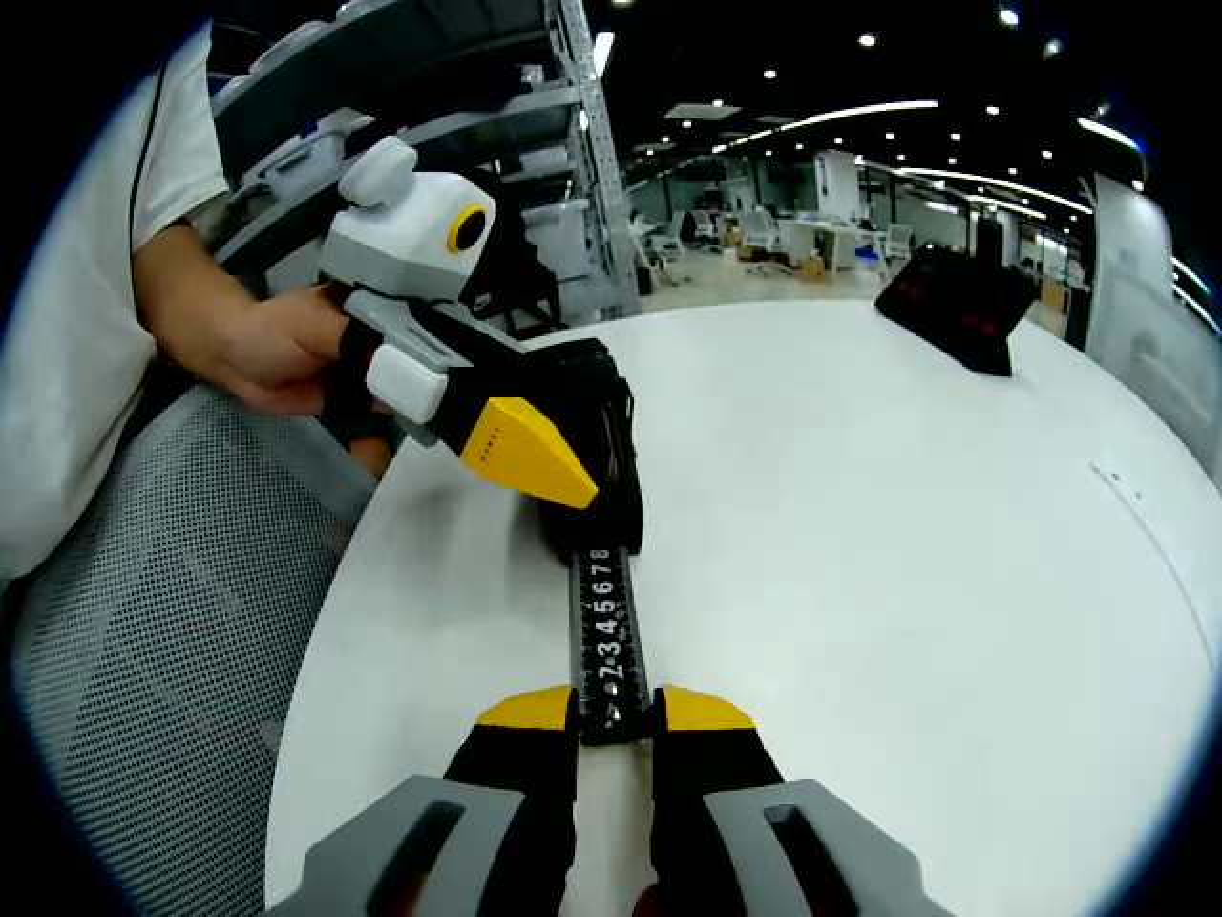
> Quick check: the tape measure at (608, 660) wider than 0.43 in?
Yes.
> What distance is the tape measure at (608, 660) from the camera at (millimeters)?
Approximately 120 mm.
